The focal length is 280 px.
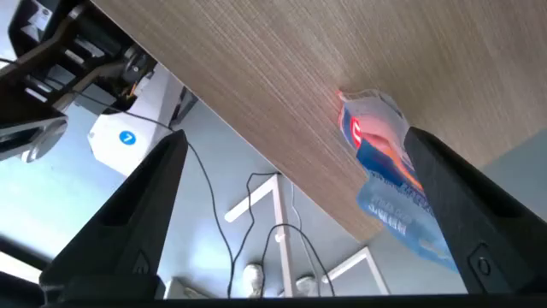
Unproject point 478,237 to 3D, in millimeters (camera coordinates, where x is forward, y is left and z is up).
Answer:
(80, -59, -25)

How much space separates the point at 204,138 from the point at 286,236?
1.761 feet

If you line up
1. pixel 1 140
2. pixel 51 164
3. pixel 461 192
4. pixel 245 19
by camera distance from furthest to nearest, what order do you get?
1. pixel 51 164
2. pixel 1 140
3. pixel 245 19
4. pixel 461 192

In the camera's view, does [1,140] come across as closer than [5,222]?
Yes

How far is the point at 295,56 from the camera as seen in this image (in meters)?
0.261

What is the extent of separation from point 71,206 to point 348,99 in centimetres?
141.8

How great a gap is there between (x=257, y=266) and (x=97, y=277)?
168.5 centimetres

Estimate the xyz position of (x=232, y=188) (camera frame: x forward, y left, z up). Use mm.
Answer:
(1363, 201, -174)

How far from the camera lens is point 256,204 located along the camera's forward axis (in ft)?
4.686

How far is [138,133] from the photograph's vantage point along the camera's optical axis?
2.725ft

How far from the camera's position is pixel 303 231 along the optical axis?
1535mm

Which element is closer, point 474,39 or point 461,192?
point 461,192

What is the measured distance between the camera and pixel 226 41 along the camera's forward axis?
0.816 feet

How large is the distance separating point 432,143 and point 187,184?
4.259 feet

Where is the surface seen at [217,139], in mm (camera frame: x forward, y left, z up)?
(1219, 243, 57)

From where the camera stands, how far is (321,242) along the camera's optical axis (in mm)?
1593

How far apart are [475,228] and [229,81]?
22.9 cm

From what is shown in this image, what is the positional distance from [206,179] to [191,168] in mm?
89

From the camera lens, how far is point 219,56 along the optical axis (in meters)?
0.254

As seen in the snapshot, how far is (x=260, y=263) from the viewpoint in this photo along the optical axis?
1.629 m

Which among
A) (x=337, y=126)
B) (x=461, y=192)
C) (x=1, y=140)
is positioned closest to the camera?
(x=461, y=192)

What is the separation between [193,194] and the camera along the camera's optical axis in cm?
134.8

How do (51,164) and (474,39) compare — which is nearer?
(474,39)
